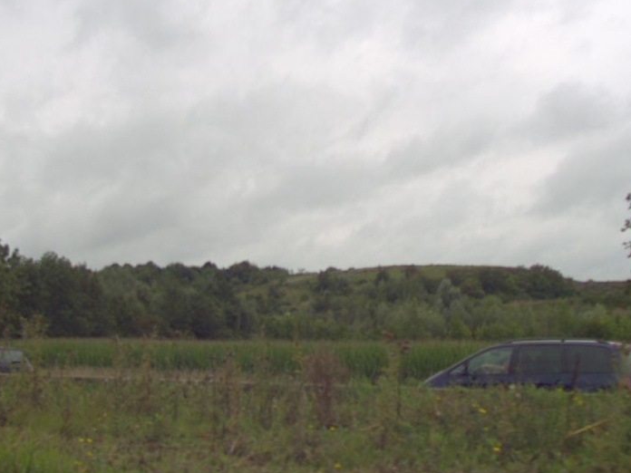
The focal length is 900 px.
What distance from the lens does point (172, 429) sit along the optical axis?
554 centimetres

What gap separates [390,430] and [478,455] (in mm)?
1103

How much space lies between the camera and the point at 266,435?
5194 mm

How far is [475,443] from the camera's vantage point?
187 inches

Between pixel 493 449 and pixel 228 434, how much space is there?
68.7 inches

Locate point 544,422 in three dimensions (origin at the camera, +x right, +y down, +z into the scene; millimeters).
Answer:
(1264, 1013, 5081)

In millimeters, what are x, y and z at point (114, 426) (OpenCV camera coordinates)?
(-1279, 1171, 5595)

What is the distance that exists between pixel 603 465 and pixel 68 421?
3.46m

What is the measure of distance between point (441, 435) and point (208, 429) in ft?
5.63

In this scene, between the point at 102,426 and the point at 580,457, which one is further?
the point at 102,426

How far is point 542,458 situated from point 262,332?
7.82 ft

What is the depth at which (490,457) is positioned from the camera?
14.3 ft

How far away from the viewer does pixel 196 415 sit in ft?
20.4

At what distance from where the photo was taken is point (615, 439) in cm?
448

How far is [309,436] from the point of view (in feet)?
15.9

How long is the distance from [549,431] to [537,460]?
0.59m

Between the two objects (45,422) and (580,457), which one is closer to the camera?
(580,457)

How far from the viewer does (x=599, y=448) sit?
4691 millimetres

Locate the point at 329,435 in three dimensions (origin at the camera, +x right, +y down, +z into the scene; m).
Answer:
(0.08, 1.14, 5.30)

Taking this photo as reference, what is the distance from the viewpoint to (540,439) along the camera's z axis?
4.99m
